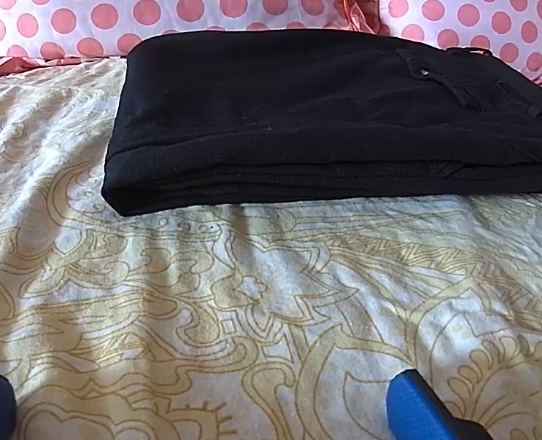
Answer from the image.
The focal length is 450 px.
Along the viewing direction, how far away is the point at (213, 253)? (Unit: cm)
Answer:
16.6
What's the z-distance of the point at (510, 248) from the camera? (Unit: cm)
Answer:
18.5
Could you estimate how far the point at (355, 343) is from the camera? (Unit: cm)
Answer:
13.3
